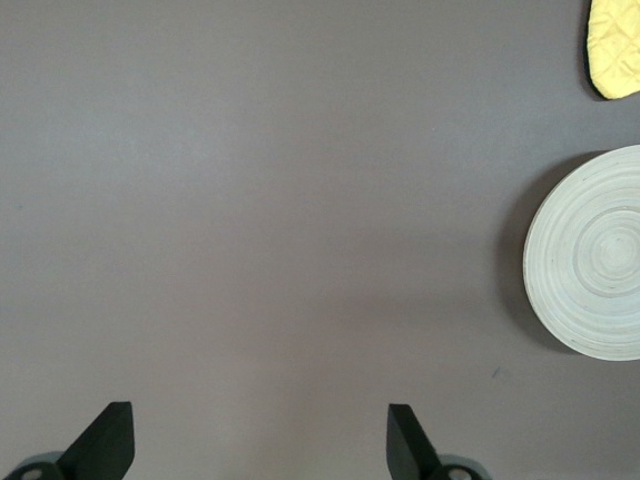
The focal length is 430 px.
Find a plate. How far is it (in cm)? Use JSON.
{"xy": [581, 251], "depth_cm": 60.9}
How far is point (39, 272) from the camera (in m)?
0.64
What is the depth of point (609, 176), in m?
0.58
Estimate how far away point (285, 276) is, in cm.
63.6
